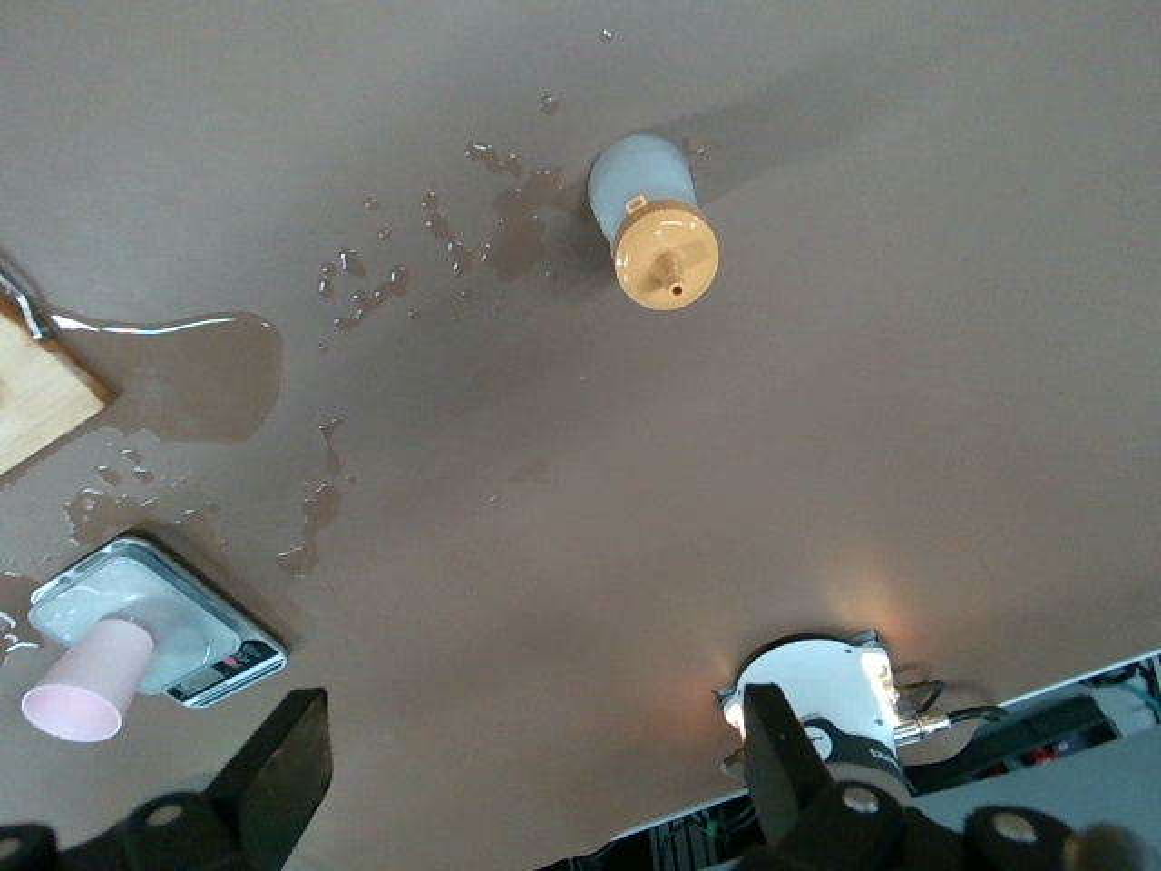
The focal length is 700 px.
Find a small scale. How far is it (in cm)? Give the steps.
Position in the image: (211, 652)
Endpoints: (71, 566), (232, 694)
Size in pixels = sqrt((232 - 71)^2 + (694 - 566)^2) = 206 px
Actual size ≈ 20.4 cm
Depth = focal length * actual size / size in pixels = 700 * 20.4 / 206 = 69.3 cm
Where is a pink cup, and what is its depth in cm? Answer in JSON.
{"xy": [78, 703], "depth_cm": 57.5}
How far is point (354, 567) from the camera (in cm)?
67.4
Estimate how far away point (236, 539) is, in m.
0.650
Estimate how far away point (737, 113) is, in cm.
46.6
